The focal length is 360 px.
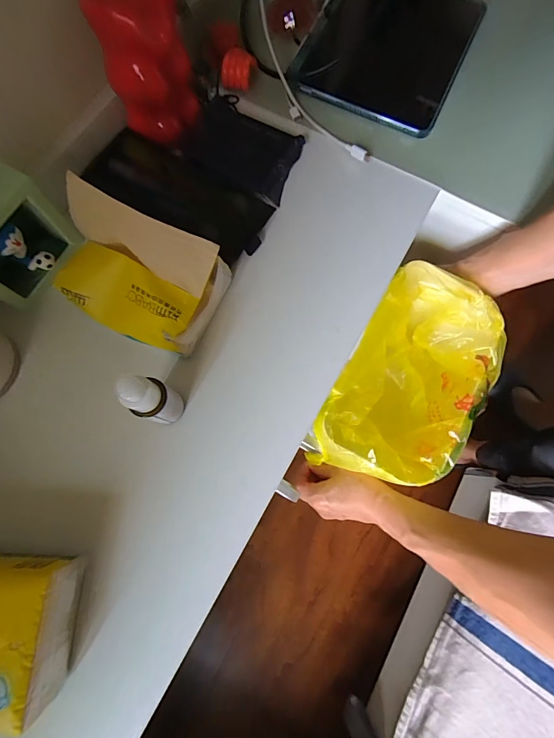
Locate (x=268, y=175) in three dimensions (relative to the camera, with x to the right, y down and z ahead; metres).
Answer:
(-0.009, -0.214, 0.386)

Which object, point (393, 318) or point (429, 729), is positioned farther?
point (429, 729)

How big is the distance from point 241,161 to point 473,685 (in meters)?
0.736

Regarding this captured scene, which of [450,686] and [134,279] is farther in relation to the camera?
[450,686]

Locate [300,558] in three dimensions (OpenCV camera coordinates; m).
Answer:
(0.065, 0.537, 1.047)

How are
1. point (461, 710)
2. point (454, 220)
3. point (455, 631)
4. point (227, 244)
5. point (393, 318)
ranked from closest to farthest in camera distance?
point (227, 244), point (393, 318), point (454, 220), point (461, 710), point (455, 631)

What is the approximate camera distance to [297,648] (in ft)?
3.145

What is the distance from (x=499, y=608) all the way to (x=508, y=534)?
6.4cm

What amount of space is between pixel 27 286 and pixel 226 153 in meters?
0.253

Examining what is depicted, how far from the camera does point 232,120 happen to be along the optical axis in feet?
1.310

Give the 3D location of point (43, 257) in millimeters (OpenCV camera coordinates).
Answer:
(-228, -109, 340)

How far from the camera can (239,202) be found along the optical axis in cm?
38.0

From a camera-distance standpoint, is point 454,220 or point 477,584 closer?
point 477,584

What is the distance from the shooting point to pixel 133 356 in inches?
17.29

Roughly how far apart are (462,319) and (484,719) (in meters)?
0.517

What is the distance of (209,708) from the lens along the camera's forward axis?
94.8 centimetres

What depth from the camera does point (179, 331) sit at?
12.32 inches

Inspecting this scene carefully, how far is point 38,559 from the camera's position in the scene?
28.9cm

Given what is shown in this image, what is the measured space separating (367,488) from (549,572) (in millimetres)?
182

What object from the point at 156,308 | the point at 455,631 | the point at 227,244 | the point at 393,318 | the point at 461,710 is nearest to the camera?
the point at 156,308

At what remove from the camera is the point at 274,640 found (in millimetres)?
978

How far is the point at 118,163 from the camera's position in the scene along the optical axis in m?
0.387

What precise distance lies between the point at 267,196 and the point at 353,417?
0.838ft
